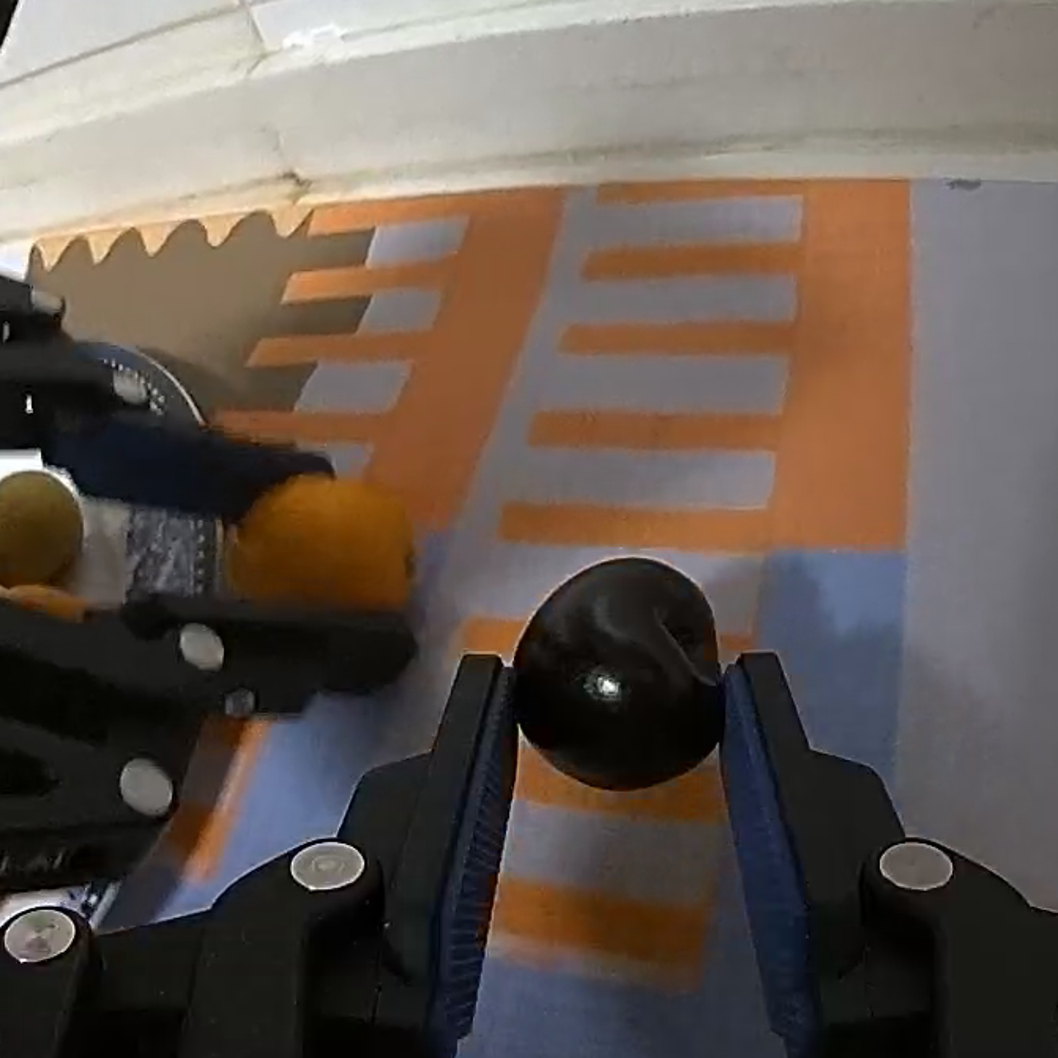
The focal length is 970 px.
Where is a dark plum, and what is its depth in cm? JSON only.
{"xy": [620, 694], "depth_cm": 11.4}
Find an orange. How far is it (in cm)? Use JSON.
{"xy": [328, 544], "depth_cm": 16.5}
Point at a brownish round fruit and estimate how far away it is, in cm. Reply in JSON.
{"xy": [29, 529], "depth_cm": 19.0}
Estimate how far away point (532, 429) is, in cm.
20.4
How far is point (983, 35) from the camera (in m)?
0.218
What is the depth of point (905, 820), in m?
0.133
